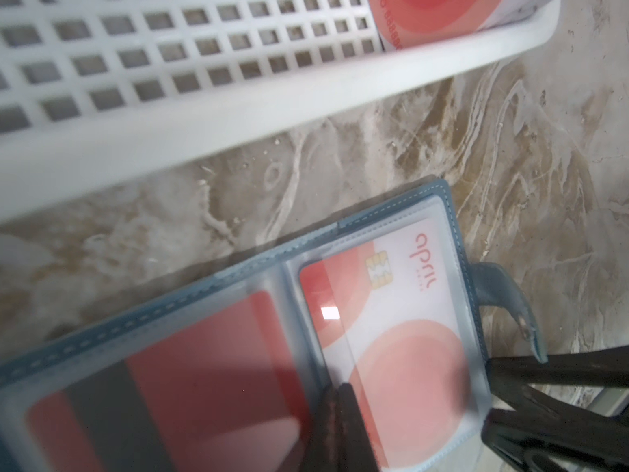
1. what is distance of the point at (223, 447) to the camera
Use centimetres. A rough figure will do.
The depth is 8 centimetres.
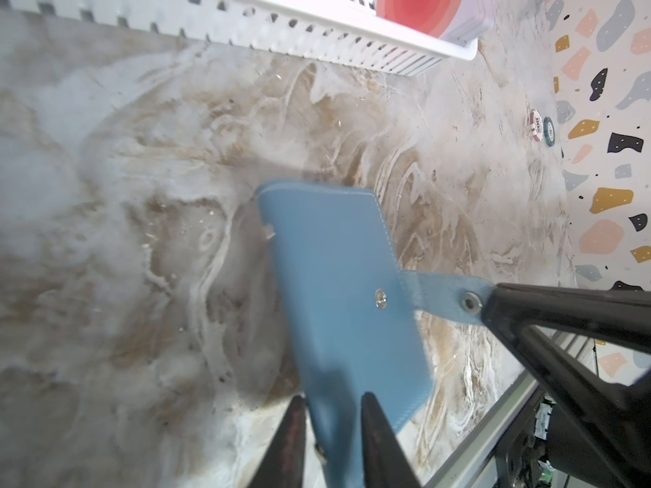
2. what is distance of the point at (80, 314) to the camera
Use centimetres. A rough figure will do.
The depth is 9 centimetres.
